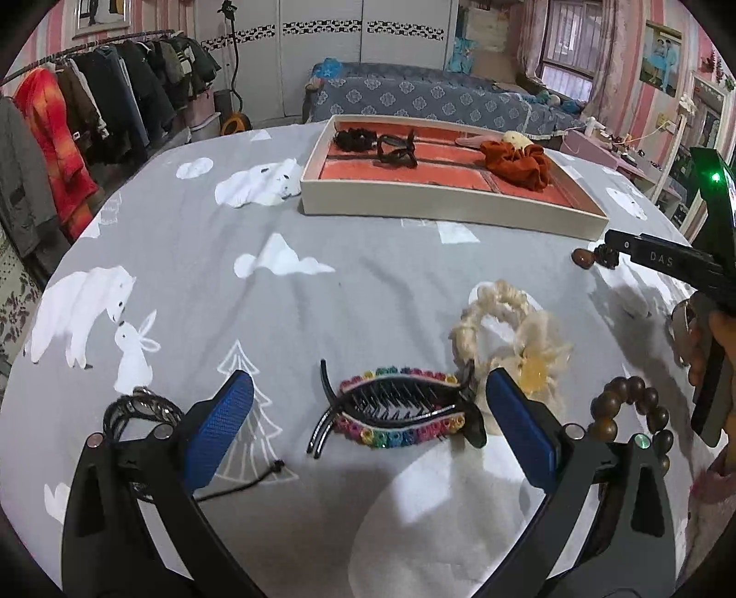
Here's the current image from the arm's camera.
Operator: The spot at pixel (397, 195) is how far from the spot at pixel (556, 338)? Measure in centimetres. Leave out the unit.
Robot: 16.8
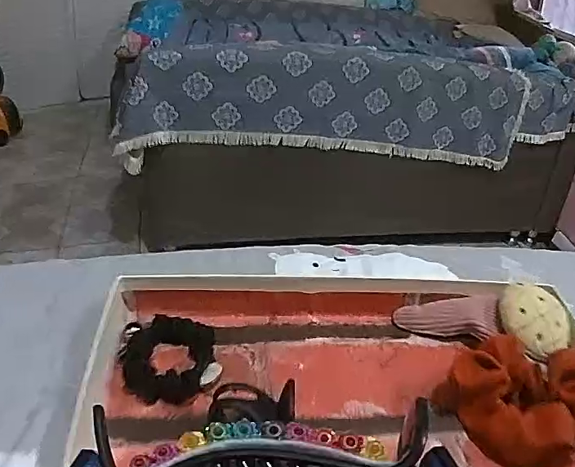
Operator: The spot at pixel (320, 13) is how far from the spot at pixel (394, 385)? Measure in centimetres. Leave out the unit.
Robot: 309.9
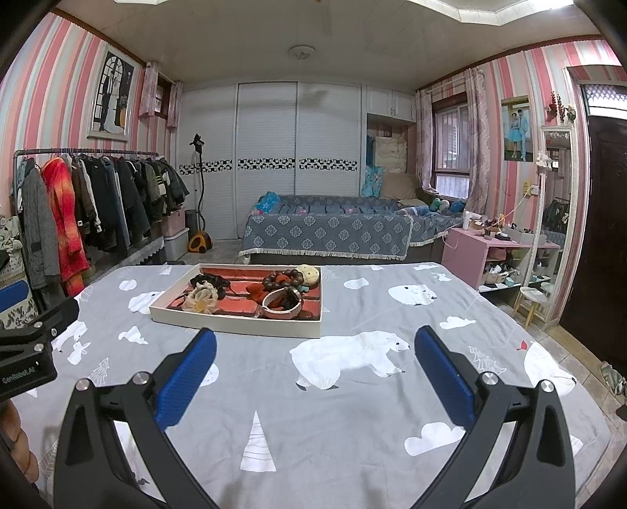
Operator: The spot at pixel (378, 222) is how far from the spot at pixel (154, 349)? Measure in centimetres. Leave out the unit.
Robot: 174.1
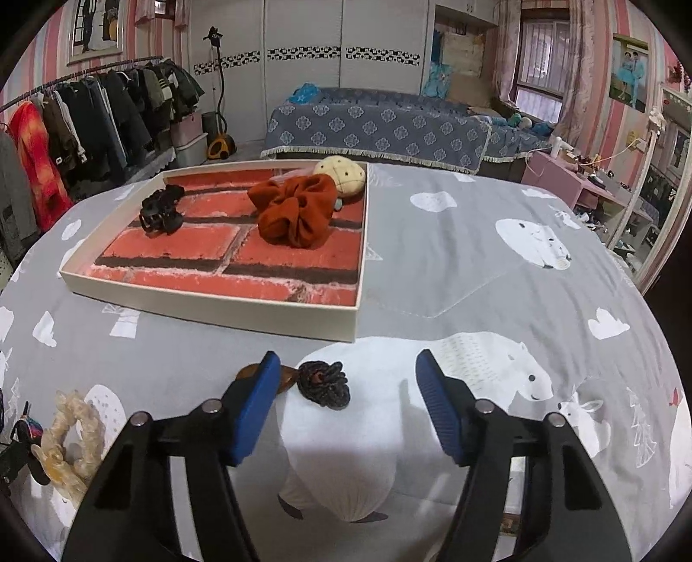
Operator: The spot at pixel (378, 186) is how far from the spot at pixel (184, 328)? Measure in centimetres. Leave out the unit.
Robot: 28.6
